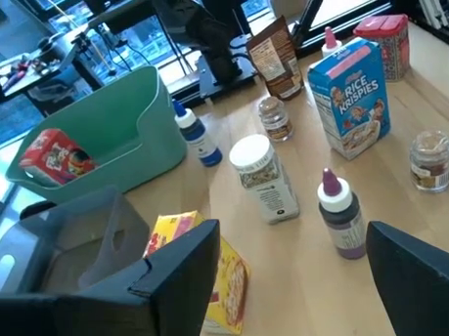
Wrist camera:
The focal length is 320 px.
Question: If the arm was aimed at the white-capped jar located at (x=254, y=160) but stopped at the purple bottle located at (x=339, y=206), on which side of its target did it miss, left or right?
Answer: right

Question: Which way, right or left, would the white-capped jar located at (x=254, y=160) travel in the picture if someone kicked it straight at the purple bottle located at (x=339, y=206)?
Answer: right

